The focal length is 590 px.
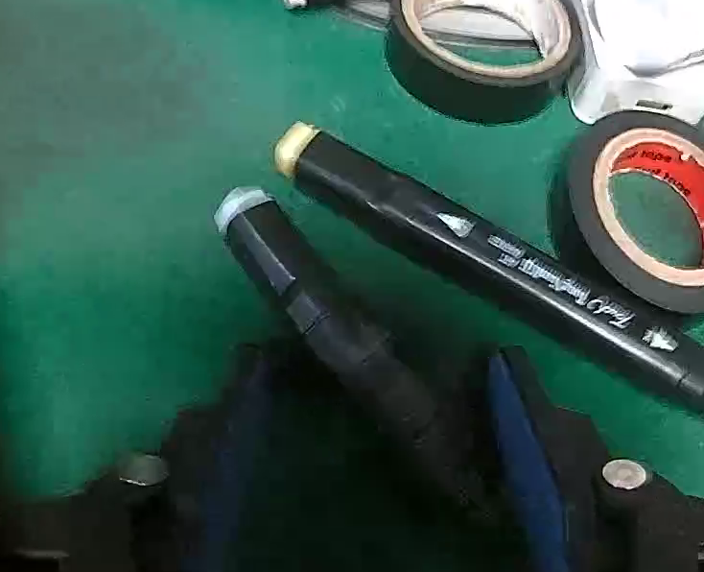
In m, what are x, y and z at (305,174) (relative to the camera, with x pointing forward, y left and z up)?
(0.139, 0.011, 0.027)

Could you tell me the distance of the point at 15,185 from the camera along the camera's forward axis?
0.146m

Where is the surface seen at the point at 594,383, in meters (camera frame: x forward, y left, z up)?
(0.133, -0.058, -0.025)

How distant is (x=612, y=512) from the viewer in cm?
7.3

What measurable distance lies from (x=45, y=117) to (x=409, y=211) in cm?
11.2

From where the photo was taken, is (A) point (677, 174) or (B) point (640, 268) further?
(A) point (677, 174)

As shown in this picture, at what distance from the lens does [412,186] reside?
0.136 m

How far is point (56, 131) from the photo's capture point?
153 mm

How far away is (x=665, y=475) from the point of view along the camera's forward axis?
124 mm

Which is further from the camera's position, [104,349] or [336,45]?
[336,45]

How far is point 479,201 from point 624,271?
0.043 metres

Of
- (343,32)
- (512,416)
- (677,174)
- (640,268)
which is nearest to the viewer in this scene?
(512,416)

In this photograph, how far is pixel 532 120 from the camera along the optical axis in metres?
0.162

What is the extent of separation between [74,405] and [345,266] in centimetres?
7.4

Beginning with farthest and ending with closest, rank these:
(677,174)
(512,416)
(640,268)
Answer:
(677,174), (640,268), (512,416)

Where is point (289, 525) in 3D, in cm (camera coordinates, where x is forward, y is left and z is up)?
(11.9, 1.4, -5.2)

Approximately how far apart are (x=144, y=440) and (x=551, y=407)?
86mm

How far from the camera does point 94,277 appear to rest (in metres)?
0.137

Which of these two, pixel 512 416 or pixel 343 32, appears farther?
pixel 343 32

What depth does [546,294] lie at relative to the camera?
0.415 ft

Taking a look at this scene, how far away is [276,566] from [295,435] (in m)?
0.030

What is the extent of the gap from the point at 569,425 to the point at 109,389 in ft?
0.322

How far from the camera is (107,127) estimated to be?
154 millimetres
